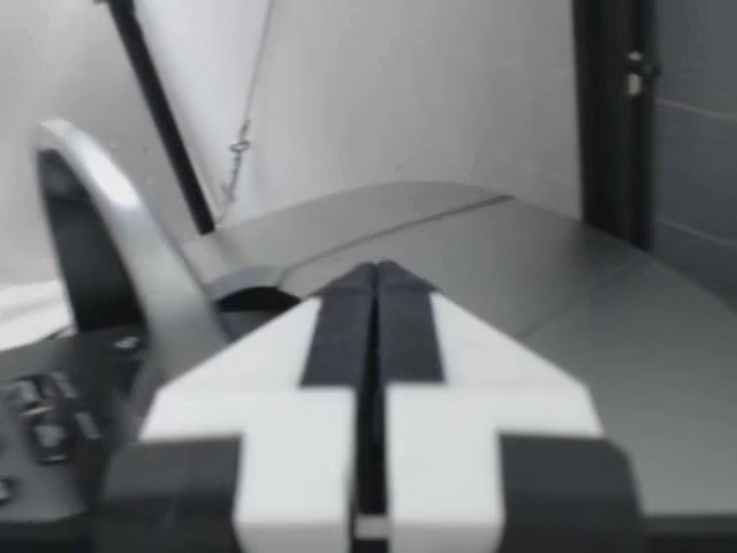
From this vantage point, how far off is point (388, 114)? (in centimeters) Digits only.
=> 41.9
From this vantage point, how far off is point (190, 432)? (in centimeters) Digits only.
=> 6.6
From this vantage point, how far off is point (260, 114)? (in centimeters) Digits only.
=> 56.5
